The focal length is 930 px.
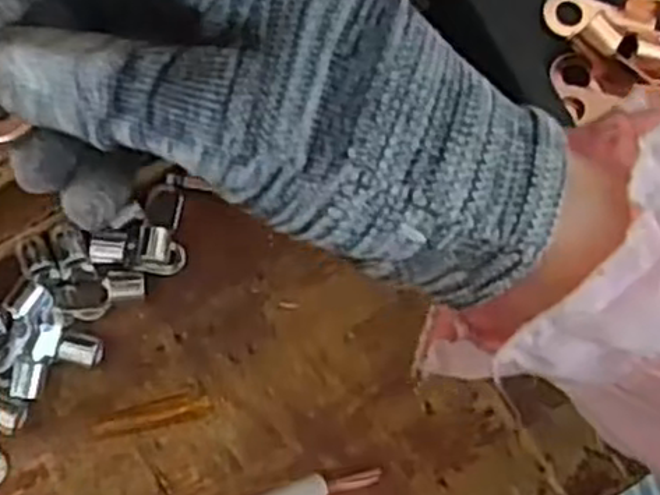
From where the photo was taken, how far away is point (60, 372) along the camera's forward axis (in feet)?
1.038

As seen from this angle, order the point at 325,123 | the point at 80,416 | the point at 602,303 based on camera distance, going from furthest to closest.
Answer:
the point at 80,416 > the point at 602,303 > the point at 325,123

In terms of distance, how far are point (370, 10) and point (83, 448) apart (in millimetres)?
197

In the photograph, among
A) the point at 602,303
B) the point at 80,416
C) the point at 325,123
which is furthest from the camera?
the point at 80,416

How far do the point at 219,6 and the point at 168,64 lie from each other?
16 mm

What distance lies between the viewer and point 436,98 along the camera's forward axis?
0.179 meters

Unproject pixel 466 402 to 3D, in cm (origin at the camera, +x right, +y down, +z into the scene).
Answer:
(4.7, 5.3, 32.1)

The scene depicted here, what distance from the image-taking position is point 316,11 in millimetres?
174

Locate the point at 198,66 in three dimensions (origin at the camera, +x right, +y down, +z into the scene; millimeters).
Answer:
(-25, -35, 176)

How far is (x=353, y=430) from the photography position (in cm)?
31.6

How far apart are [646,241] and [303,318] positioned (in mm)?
156

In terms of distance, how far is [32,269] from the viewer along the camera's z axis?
315 mm

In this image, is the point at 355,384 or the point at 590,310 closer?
the point at 590,310

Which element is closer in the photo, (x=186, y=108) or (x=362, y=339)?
(x=186, y=108)

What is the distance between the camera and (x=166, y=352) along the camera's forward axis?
319 millimetres

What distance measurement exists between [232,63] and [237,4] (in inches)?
0.57

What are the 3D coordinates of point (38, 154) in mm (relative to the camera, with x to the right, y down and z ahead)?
(-63, -20, 196)

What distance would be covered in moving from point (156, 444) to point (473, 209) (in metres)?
0.173

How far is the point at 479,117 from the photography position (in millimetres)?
182

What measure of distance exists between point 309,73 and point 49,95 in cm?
5.2

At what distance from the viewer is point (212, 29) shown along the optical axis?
18.5 centimetres

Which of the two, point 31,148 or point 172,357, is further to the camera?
point 172,357

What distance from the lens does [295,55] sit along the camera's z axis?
17.4 centimetres
